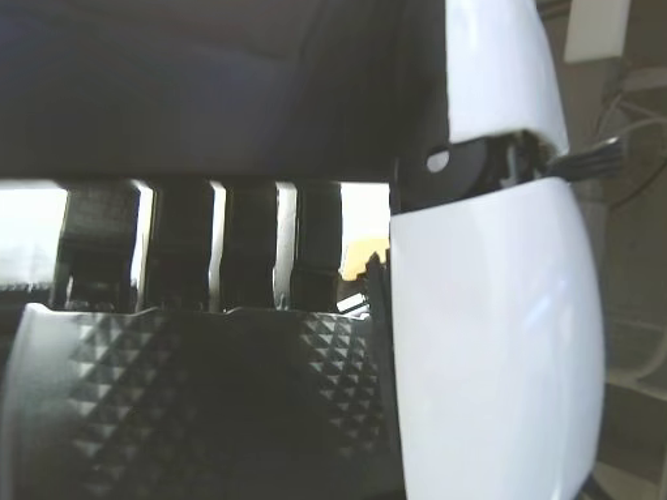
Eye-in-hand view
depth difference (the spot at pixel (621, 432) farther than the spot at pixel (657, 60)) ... 0.32 meters.
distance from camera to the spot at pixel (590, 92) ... 1.85 meters.
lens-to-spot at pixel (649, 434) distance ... 1.94 meters.
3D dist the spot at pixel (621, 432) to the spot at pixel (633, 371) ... 0.33 meters.
